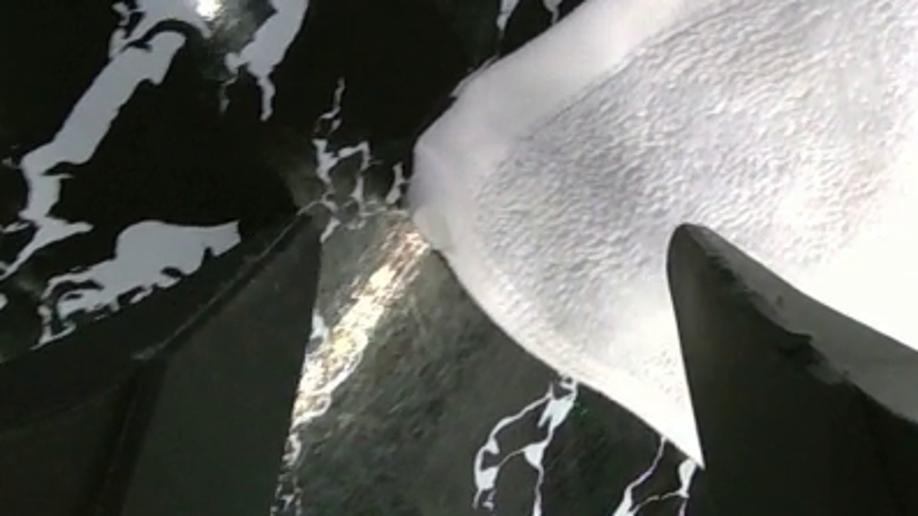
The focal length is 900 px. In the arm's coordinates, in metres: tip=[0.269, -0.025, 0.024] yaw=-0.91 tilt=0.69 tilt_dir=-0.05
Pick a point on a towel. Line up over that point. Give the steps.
Towel: pixel (817, 82)
Spot straight below the gripper: (459, 221)
Gap right in the picture ≈ 0.054 m
Gap up in the picture ≈ 0.027 m
Picture right, in the arm's axes = (cos(yaw), sin(yaw)) = (cos(-0.91), sin(-0.91)) = (0.614, -0.790)
Picture up, in the arm's axes = (-sin(yaw), cos(yaw)) = (0.790, 0.614)
Move = gap right · picture right + gap up · picture up = 0.054 · (0.614, -0.790) + 0.027 · (0.790, 0.614) = (0.054, -0.026) m
Target = tip + move = (0.269, -0.025) + (0.054, -0.026) = (0.323, -0.051) m
Distance to move = √(0.054² + (-0.026)²) = 0.060 m
Already lined up (within 0.02 m)? 0.060 ≥ 0.02, so no
